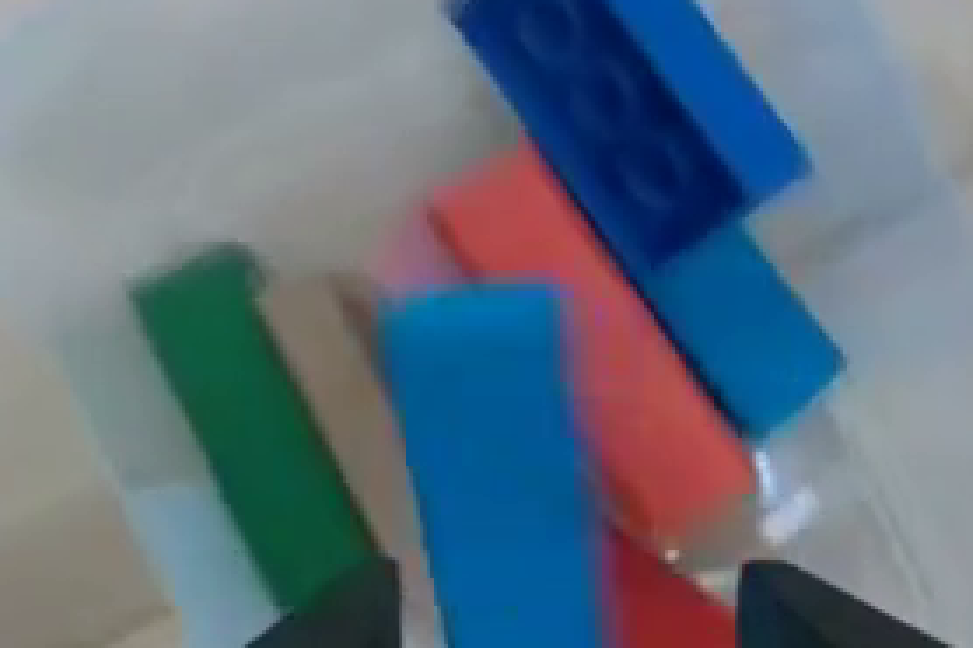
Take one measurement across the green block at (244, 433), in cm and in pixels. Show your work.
Real span ≈ 2.3 cm
Opposite edges: (205, 451), (307, 405)
Span in the image = sqrt((307 - 205)^2 + (451 - 405)^2) = 112 px
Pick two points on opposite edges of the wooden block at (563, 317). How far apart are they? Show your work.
Real span ≈ 7.9 cm
Opposite edges: (465, 177), (710, 524)
Span in the image = sqrt((710 - 465)^2 + (524 - 177)^2) = 425 px
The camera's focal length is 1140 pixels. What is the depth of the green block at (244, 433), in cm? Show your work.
Depth = focal length * real span / span in the image = 1140 * 2.3 / 112 = 23.4 cm
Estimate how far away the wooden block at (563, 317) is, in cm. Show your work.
Depth = focal length * real span / span in the image = 1140 * 7.9 / 425 = 21.2 cm
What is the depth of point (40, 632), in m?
0.25
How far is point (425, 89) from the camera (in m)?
0.24
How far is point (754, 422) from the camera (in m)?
0.22
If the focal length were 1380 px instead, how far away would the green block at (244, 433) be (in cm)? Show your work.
Depth = focal length * real span / span in the image = 1380 * 2.3 / 112 = 28.3 cm
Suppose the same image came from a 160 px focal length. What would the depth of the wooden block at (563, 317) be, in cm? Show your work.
Depth = focal length * real span / span in the image = 160 * 7.9 / 425 = 3.0 cm
